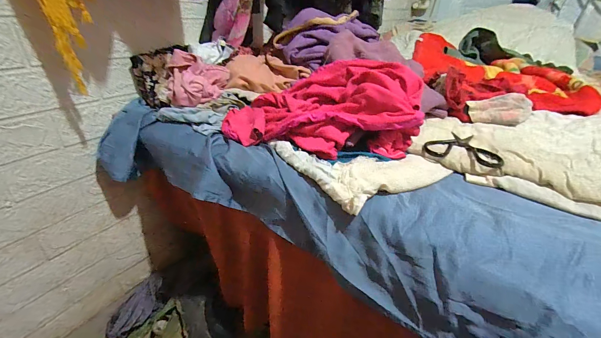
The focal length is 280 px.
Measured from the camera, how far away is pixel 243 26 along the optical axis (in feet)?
2.422

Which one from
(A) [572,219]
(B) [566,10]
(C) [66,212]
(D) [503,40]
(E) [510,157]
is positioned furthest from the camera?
(B) [566,10]

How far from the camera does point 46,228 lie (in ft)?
1.889

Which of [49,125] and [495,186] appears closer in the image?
[495,186]

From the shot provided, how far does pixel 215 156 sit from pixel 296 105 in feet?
0.633

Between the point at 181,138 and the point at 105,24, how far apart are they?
276 millimetres

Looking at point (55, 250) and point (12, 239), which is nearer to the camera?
point (12, 239)

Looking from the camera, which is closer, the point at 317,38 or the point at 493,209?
the point at 493,209

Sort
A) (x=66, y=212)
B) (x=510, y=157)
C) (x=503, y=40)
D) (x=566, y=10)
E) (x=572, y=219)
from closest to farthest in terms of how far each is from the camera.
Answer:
(x=572, y=219) < (x=510, y=157) < (x=66, y=212) < (x=503, y=40) < (x=566, y=10)

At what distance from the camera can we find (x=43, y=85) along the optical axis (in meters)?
0.509

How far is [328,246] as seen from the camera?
437 millimetres

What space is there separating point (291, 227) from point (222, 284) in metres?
0.406

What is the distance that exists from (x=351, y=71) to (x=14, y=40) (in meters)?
0.592

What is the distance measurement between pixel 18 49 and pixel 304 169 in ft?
1.721

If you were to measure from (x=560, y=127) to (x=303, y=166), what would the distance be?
668 mm

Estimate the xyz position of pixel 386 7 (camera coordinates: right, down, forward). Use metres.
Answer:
(0.661, -1.240, 2.124)

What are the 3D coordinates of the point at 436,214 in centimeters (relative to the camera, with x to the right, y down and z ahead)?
(19.8, 6.6, 40.3)

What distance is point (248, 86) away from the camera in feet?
2.329

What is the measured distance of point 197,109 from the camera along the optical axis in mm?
609

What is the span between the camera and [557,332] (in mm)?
308

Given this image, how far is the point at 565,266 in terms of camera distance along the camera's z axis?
1.102 feet

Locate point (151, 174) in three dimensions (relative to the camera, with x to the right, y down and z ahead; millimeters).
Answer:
(-389, 15, 723)

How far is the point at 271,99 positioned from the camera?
59.7cm
